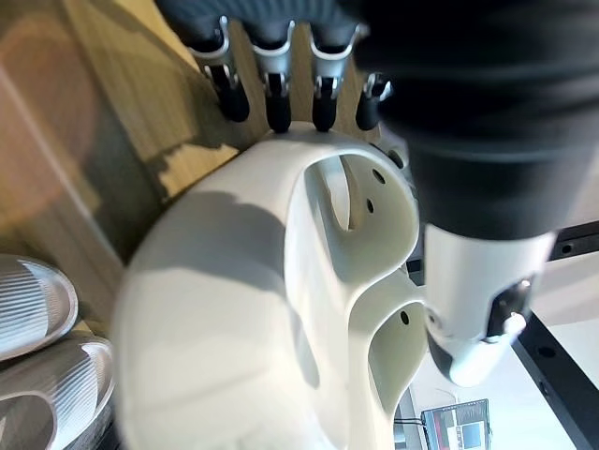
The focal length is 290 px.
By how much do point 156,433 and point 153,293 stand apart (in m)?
0.040

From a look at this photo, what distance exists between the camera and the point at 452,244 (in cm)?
8.0

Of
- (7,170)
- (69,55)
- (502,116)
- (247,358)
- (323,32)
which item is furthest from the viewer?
(7,170)

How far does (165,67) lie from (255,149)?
80 millimetres

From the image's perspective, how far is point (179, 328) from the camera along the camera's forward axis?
0.276 feet

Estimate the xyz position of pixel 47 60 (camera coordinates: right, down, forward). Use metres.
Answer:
(-0.138, -0.097, 0.155)

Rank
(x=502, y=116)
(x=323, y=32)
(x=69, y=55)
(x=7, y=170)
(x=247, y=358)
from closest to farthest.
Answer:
(x=502, y=116) → (x=247, y=358) → (x=323, y=32) → (x=69, y=55) → (x=7, y=170)

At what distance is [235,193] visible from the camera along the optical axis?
0.108 meters

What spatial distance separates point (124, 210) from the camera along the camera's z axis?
0.198 m

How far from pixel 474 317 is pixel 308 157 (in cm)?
8.3

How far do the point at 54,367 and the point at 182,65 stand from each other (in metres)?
0.285

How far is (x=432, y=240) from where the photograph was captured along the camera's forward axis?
8.4 centimetres

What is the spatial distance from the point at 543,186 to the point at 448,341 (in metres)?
0.069

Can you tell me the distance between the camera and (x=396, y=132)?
6.8 cm

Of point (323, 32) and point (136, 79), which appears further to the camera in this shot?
point (136, 79)

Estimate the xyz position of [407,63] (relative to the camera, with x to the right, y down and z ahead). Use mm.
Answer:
(20, -34, 56)

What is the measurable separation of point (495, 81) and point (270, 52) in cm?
8.7

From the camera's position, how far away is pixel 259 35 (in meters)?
0.100

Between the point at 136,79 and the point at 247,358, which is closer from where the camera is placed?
the point at 247,358

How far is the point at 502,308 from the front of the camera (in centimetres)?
8.9

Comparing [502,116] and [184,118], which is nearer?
[502,116]

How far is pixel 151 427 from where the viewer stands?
80mm

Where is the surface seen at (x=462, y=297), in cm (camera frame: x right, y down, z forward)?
(4.9, 1.7, 9.1)
